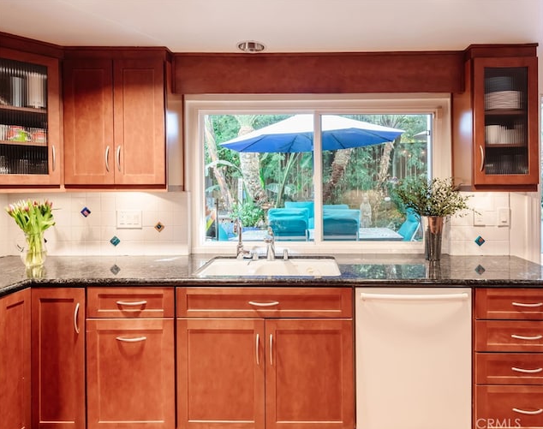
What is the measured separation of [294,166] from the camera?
2921 mm

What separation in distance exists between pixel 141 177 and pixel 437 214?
1823 millimetres

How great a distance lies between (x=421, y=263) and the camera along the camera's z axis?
2500mm

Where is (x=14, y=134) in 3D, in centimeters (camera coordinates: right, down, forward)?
(-149, -46, 235)

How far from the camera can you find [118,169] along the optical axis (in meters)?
2.47

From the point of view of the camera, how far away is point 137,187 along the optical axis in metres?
2.49

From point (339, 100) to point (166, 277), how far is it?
5.42 ft

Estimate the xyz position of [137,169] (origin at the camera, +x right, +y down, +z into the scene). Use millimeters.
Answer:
(-813, -275, 2471)

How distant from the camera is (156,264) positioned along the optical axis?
2.46m

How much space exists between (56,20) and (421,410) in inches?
108

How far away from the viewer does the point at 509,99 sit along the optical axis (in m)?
2.42

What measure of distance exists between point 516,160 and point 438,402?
1.46 meters

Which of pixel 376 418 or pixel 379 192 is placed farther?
pixel 379 192

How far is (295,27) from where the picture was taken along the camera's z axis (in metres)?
2.21

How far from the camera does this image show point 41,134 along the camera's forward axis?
7.94 feet

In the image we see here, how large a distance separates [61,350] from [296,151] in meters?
1.88

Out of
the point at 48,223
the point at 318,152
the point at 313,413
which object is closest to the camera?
the point at 313,413

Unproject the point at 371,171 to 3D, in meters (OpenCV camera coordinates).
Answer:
(0.71, -0.30, 2.90)

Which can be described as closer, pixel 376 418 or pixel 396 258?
pixel 376 418

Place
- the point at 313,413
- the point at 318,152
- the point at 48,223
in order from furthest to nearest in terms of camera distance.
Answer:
the point at 318,152, the point at 48,223, the point at 313,413

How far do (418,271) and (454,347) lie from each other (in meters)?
0.42

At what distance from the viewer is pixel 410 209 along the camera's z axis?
286 cm
